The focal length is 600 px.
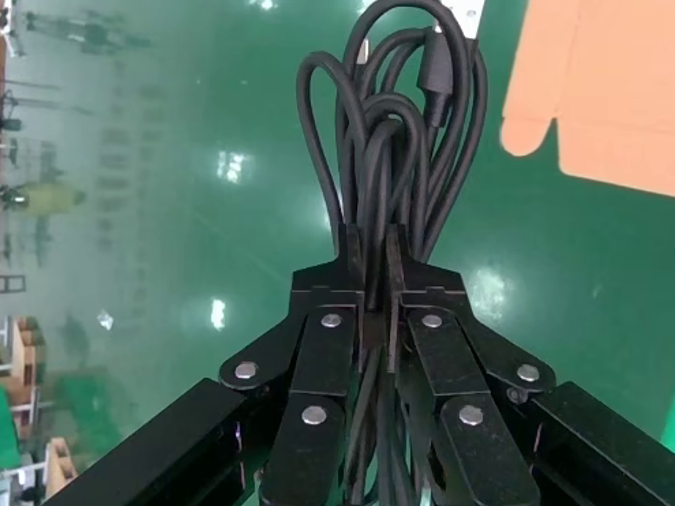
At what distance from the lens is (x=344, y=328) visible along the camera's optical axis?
124mm

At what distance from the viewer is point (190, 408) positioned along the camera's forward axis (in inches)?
3.89

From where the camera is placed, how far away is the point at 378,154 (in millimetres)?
153

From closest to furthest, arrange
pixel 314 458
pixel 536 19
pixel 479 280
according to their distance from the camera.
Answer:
pixel 314 458, pixel 536 19, pixel 479 280

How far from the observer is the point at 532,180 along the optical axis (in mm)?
591

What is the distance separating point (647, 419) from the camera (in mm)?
510

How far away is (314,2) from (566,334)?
0.631m

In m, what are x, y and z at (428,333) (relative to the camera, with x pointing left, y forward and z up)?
(-0.019, 0.121, -0.016)

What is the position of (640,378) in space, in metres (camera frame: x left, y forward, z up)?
(-0.261, 0.512, -0.108)

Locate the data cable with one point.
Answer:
[401, 131]

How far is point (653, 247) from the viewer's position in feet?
1.638

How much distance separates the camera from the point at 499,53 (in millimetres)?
605

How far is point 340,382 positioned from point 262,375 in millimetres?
14

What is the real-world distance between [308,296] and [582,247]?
0.476 metres

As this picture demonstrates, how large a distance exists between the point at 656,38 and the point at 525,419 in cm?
43.1

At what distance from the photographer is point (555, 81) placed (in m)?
0.501

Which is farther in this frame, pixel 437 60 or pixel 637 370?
pixel 637 370

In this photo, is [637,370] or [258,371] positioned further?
[637,370]
